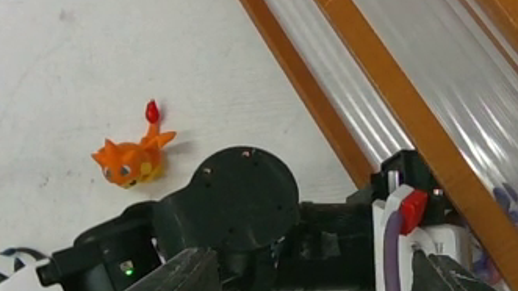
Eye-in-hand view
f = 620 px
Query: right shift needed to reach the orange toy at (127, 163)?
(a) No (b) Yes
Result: (a) No
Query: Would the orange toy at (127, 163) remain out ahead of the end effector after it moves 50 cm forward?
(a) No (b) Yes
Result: (a) No
